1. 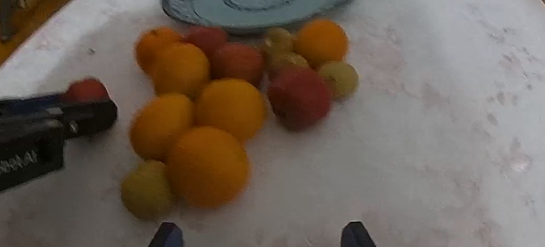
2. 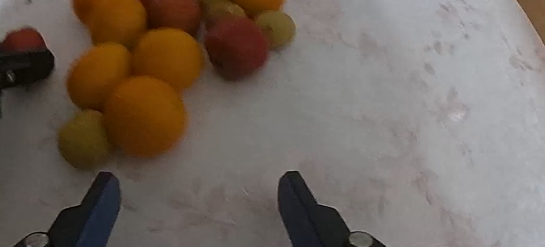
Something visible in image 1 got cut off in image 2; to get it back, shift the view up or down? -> up
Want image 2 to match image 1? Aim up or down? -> up
